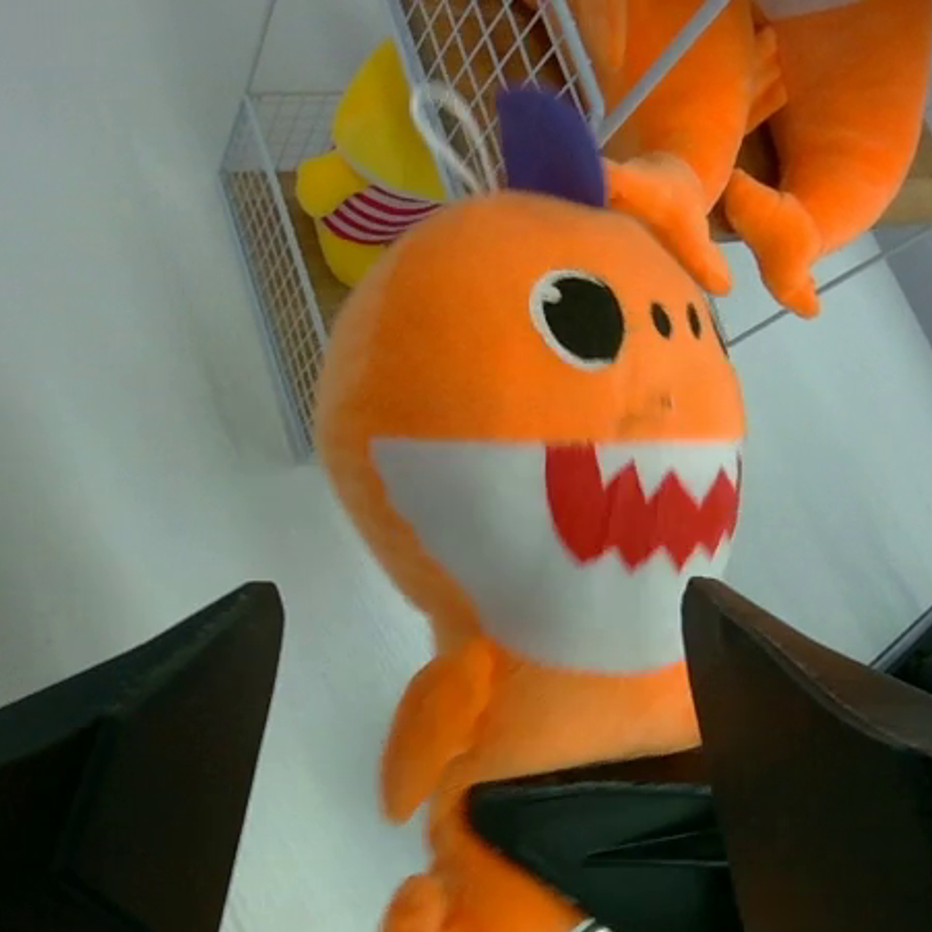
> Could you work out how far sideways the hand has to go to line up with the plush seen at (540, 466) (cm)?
Measured left/right from the fingertips, the plush seen at (540, 466) sits 1.3 centimeters right.
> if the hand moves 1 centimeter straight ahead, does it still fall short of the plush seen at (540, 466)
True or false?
true
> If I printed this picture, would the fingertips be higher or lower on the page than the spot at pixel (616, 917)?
The fingertips are higher in the picture.
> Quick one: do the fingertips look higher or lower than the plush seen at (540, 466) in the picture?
The fingertips are lower in the picture.
